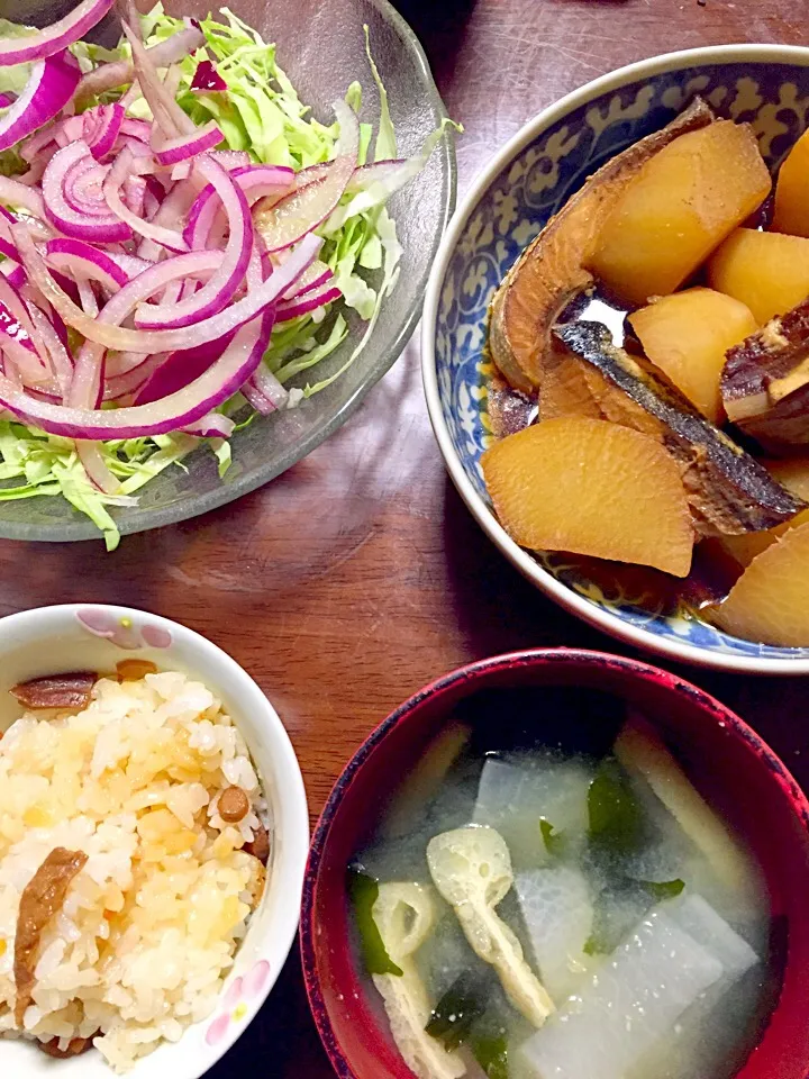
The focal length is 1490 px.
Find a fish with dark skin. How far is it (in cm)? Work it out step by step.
Pixel: (565, 269)
Edges: (505, 377), (698, 98)
Apparent size = √((698 - 505)² + (377 - 98)²) = 339 px
True size ≈ 7.8 cm
Depth = focal length × true size / apparent size = 1490 × 7.8 / 339 = 34.3 cm
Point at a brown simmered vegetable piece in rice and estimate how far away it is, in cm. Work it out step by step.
Pixel: (41, 914)
Edges: (16, 1022), (61, 846)
Apparent size = √((61 - 16)² + (1022 - 846)²) = 182 px
True size ≈ 4.0 cm
Depth = focal length × true size / apparent size = 1490 × 4.0 / 182 = 32.7 cm
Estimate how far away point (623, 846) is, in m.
0.337
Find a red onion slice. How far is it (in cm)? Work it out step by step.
Pixel: (182, 399)
Edges: (38, 426), (317, 251)
Apparent size = √((317 - 38)² + (426 - 251)²) = 329 px
True size ≈ 8.0 cm
Depth = focal length × true size / apparent size = 1490 × 8.0 / 329 = 36.2 cm
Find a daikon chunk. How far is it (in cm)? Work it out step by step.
Pixel: (557, 924)
Edges: (551, 867), (565, 996)
Apparent size = √((565 - 551)² + (996 - 867)²) = 130 px
True size ≈ 2.9 cm
Depth = focal length × true size / apparent size = 1490 × 2.9 / 130 = 33.2 cm
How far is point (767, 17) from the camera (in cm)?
38.2
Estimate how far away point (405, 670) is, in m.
0.364
